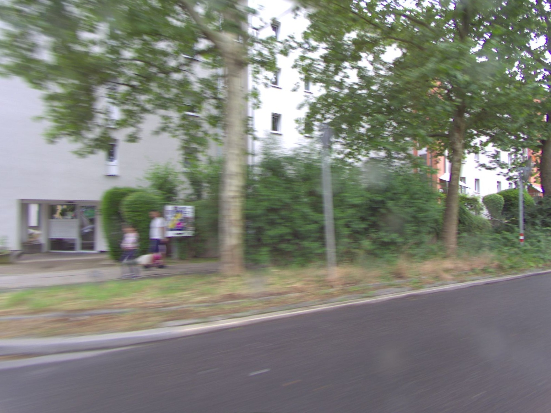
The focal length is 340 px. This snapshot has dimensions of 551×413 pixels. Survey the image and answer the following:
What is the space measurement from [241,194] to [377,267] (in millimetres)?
3251

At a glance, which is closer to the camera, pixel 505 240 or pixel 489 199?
pixel 505 240

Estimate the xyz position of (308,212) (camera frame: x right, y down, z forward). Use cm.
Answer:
(69, 13, 729)

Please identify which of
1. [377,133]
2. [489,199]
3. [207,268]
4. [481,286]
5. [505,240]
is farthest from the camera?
[489,199]

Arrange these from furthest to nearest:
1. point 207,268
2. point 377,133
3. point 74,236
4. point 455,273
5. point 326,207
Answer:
point 74,236, point 207,268, point 377,133, point 455,273, point 326,207

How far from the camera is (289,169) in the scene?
24.0 ft

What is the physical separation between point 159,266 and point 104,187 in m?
4.54

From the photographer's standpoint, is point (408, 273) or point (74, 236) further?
point (74, 236)

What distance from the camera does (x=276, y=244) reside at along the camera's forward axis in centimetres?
746

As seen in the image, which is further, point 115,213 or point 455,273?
point 115,213

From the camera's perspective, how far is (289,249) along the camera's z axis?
7.49 m

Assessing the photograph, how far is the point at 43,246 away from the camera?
16298mm

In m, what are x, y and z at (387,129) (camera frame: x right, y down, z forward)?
(2.96, -1.95, 9.09)

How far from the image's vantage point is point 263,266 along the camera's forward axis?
6.93 meters

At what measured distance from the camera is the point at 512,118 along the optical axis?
11695mm

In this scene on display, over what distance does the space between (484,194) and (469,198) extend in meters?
4.98

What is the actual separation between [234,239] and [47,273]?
230 inches

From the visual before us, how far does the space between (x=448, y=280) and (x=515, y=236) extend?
16.9ft

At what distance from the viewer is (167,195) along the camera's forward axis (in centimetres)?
1346

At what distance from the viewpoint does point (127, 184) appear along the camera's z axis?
12.5 metres

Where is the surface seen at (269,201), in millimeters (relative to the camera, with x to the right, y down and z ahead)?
(-127, -92, 7018)

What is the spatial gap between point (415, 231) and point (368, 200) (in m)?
2.00

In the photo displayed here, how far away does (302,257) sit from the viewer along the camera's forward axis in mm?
7323
